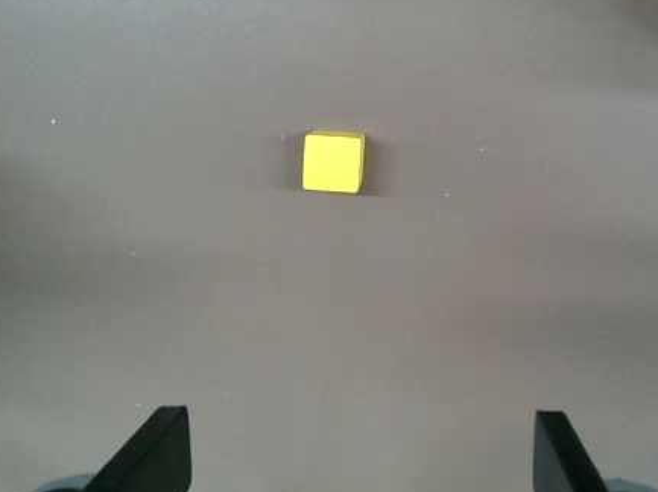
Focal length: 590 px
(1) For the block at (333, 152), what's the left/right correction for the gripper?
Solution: Roughly 5.0 centimetres to the left.
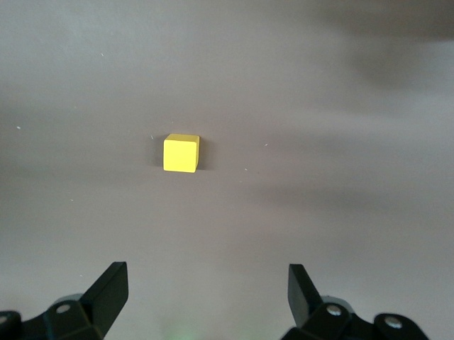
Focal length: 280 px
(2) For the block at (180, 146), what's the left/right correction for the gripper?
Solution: Roughly 5.9 centimetres to the left.
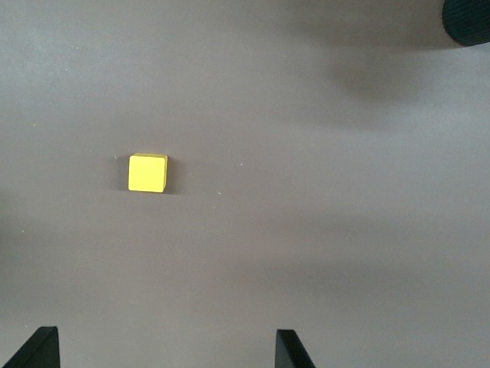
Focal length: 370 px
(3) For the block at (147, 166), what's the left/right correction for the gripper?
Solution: Roughly 5.2 centimetres to the left.
